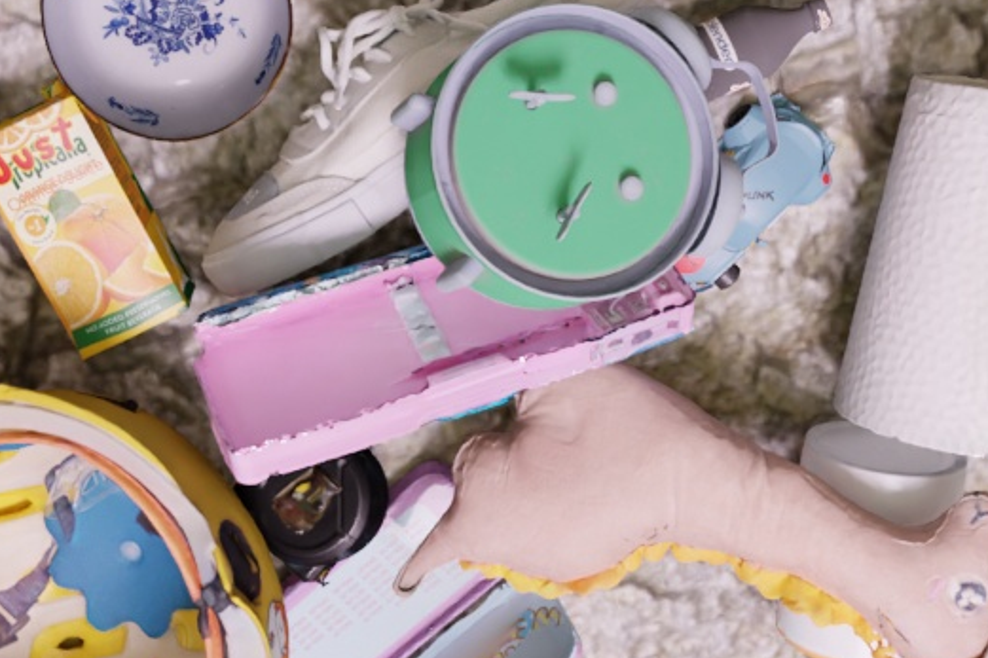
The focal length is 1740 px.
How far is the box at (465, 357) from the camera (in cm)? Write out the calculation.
Endpoints: (211, 427), (682, 277)
Real size ≈ 22.5 cm
Size in pixels = √((682 - 211)² + (427 - 277)²) = 494 px
Depth = focal length · real size / size in pixels = 1740 · 22.5 / 494 = 79.3 cm
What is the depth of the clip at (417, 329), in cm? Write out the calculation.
Endpoints: (296, 281), (508, 402)
Real size ≈ 12.2 cm
Size in pixels = √((508 - 296)² + (402 - 281)²) = 244 px
Depth = focal length · real size / size in pixels = 1740 · 12.2 / 244 = 87.0 cm
